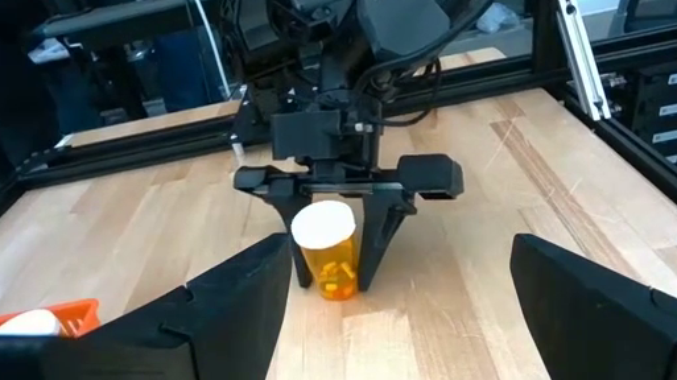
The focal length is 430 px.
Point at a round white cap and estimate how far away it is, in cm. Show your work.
Pixel: (323, 222)
Edges: (292, 224), (354, 224)
Size in pixels = 354 − 292 = 62 px
True size ≈ 4.5 cm
Depth = focal length × true size ÷ size in pixels = 430 × 4.5 ÷ 62 = 31.2 cm
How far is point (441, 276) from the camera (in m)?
0.329
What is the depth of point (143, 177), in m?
0.549
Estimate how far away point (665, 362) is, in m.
0.059
